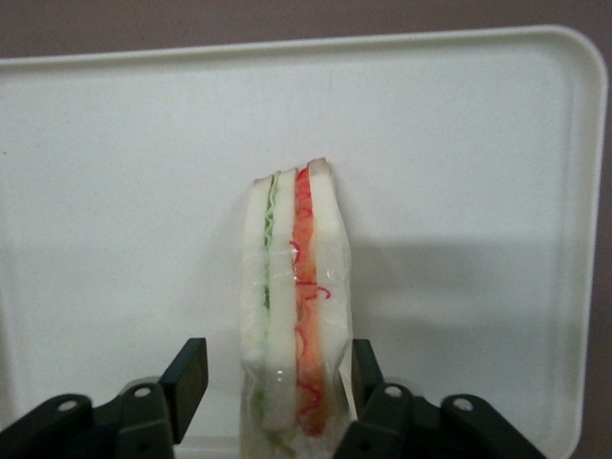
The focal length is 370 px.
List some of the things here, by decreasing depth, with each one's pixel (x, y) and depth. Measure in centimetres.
- white tray: [466, 165], 21.3 cm
- wrapped sandwich: [295, 316], 15.1 cm

